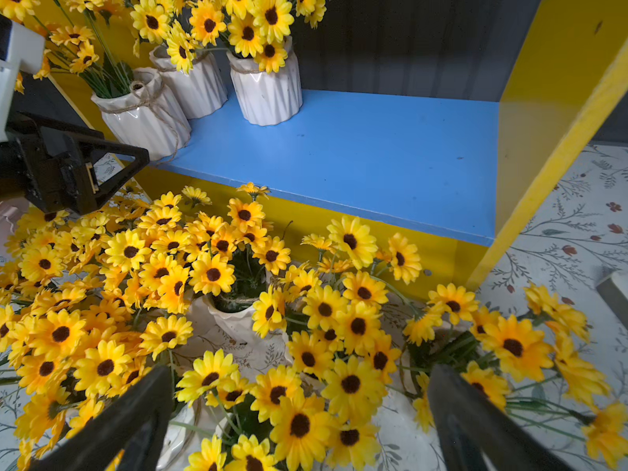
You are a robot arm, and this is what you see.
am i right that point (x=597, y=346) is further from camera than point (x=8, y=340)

yes

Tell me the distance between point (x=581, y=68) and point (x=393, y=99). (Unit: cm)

roughly 23.5cm

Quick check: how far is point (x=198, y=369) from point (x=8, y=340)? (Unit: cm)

roughly 17.6cm

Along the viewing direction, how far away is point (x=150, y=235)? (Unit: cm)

roughly 26.0cm

